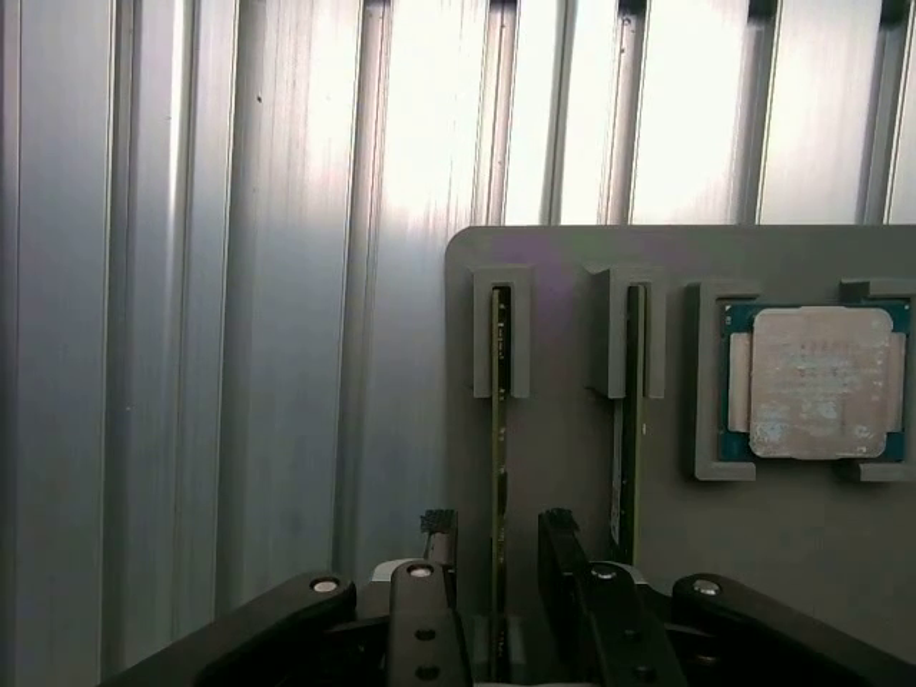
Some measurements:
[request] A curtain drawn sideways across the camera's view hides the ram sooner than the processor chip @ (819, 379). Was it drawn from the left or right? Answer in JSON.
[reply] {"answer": "left"}
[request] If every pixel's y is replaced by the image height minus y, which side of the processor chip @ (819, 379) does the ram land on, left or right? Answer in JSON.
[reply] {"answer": "left"}
